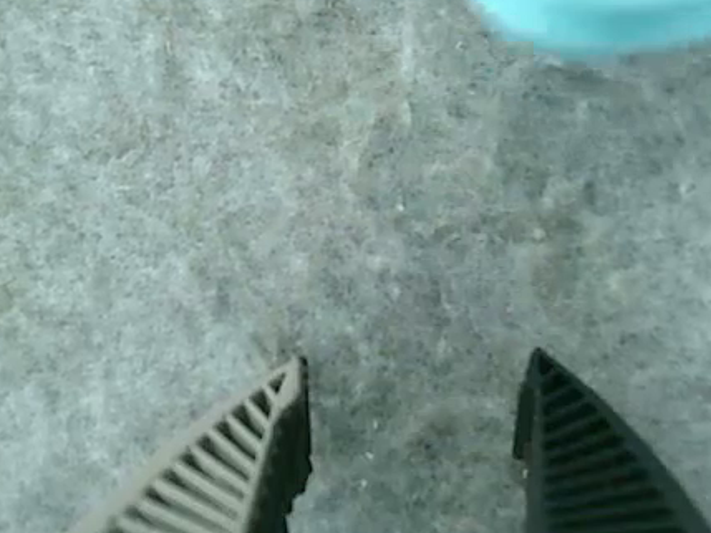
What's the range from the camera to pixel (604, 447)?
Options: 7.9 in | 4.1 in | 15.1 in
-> 4.1 in
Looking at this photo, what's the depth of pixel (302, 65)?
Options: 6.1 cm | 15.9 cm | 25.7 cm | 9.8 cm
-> 15.9 cm
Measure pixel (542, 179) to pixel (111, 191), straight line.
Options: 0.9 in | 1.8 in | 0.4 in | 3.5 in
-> 3.5 in
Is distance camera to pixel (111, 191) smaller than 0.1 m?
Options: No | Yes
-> No
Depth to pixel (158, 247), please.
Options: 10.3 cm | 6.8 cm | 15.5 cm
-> 15.5 cm
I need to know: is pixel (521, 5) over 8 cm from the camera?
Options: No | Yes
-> Yes
